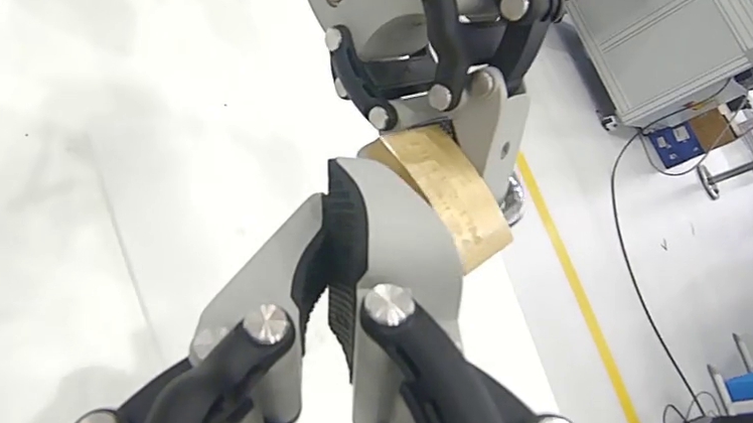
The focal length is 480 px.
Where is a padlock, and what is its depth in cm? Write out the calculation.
Location: (452, 195)
Edge pixels: (397, 133), (498, 252)
Size in the image = √((498 - 397)² + (252 - 133)²) = 156 px
True size ≈ 5.1 cm
Depth = focal length × true size / size in the image = 480 × 5.1 / 156 = 15.7 cm
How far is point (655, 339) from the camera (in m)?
2.30
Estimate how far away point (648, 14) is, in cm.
277.8
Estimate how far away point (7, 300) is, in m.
0.25
